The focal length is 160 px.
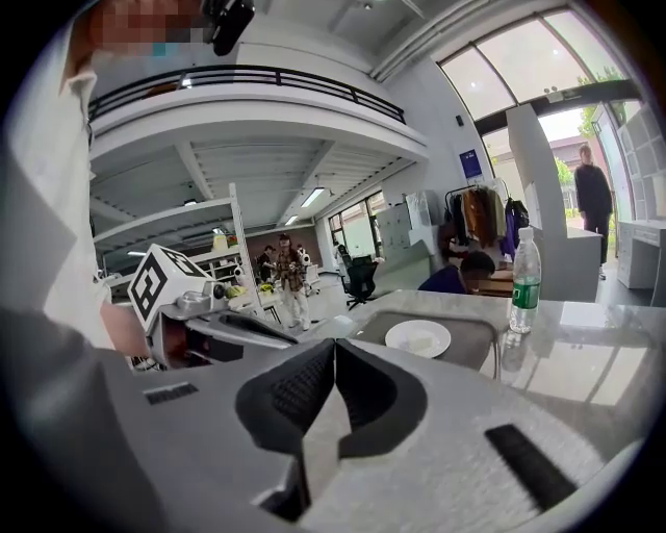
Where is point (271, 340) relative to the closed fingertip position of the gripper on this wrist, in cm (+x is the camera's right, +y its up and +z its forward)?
(-5.3, -2.2, 2.4)

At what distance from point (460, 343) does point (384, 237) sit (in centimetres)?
345.1

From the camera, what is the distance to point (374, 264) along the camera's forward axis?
98.90 inches

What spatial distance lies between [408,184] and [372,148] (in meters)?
1.456

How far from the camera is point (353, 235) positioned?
16.686 feet

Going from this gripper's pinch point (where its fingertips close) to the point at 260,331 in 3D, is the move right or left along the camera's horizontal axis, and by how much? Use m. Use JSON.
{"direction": "left", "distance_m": 0.078}

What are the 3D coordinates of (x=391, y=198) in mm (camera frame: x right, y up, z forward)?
(1387, 1512, 3554)

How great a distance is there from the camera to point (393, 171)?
3.204 metres

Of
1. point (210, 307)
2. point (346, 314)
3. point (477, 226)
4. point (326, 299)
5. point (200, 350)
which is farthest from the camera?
point (326, 299)

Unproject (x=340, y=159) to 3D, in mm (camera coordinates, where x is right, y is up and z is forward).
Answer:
(114, 1964, 2755)

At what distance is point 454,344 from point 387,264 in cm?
331.0

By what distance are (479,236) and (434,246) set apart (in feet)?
2.442

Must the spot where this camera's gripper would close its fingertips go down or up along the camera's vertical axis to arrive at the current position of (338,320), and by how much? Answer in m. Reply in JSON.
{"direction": "down", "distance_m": 0.166}

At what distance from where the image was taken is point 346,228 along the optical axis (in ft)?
16.904

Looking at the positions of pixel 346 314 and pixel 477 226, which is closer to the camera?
pixel 346 314

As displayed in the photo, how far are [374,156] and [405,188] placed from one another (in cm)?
100.2

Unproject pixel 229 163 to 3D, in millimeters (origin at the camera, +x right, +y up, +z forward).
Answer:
(-1653, 1510, 1952)

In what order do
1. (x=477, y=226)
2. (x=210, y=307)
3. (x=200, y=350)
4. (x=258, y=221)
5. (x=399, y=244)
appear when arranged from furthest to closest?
(x=258, y=221), (x=399, y=244), (x=477, y=226), (x=210, y=307), (x=200, y=350)

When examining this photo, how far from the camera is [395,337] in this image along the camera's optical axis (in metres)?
0.365

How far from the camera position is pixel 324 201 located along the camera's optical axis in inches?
184.95

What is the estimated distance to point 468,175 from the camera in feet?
6.529

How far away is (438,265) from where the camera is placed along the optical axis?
7.996 ft

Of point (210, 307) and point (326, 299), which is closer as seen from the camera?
point (210, 307)

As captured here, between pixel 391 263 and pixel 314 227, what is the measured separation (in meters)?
3.214

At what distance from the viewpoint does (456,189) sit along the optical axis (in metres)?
2.133

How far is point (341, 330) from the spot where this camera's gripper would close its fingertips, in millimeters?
408

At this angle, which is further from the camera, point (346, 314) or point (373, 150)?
point (373, 150)
